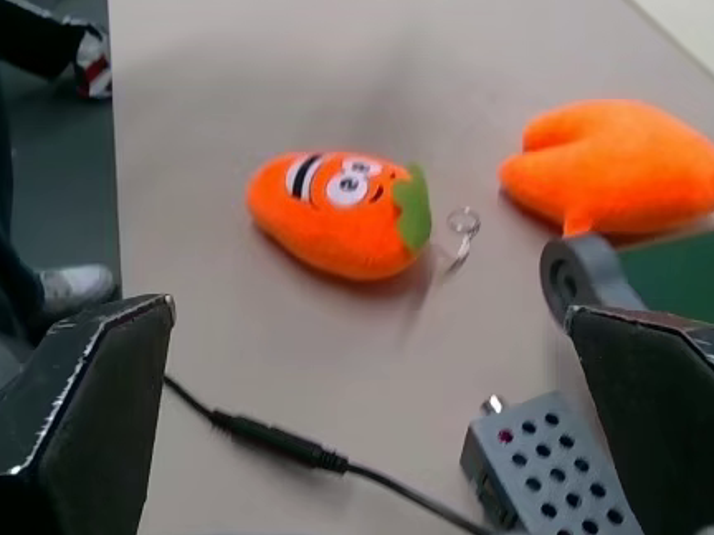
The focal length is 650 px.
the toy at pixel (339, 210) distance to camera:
29.3 cm.
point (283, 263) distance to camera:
32.2 cm.
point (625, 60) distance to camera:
45.4 cm.
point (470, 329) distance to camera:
29.5 cm.
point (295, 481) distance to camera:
24.6 cm.
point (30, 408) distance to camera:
6.2 cm.
